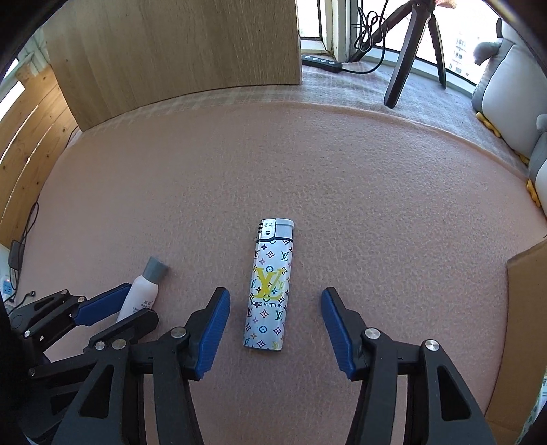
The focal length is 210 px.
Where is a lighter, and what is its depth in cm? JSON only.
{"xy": [269, 291], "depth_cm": 12.1}
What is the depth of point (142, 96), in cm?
25.4
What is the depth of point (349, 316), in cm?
8.3
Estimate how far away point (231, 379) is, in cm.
11.2
